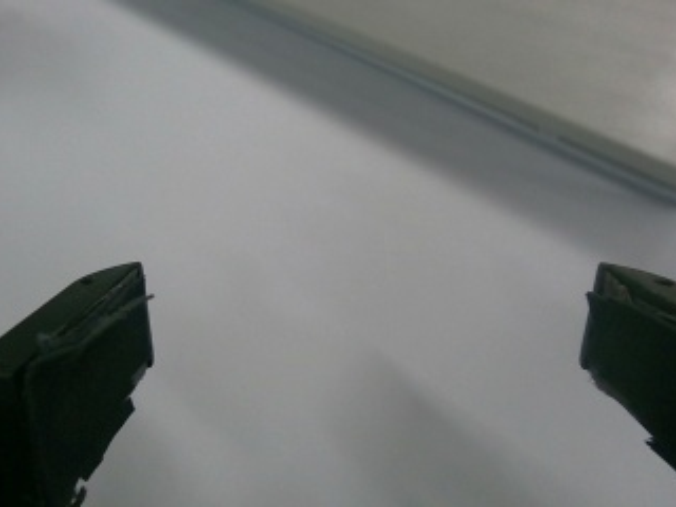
### What's the as-the-crow-flies distance from the surface at (41,324) to the surface at (341,343)?
That's roughly 10.4 centimeters.

### In this picture, how far from the camera is the surface at (275,41)?
Its depth is about 26.4 centimeters.

### From the camera, how far is the surface at (546,144)?
It's roughly 20.4 centimeters from the lens.

### camera to the surface at (575,343) distance pls
Roughly 15.4 centimeters from the viewpoint.

### Need depth of the surface at (41,324) from the camera.
I'd say 6.7 centimeters.

### Is it the surface at (224,222) or the surface at (163,355) that's farther from the camera?
The farther one is the surface at (224,222).

### What distance separates the surface at (341,343) from the camera?
It's roughly 15.8 centimeters from the lens.

